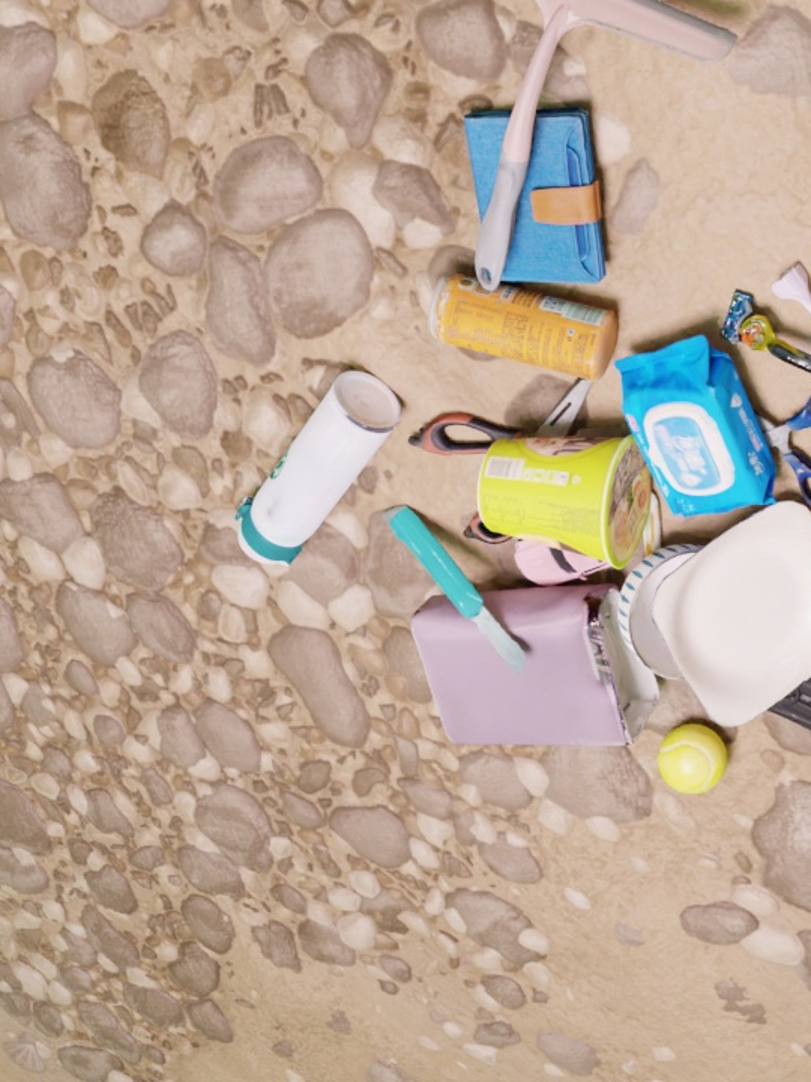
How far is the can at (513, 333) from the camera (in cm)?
111.3
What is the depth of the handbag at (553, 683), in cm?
127.1
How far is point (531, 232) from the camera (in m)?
1.04
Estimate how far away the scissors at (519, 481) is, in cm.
120.8
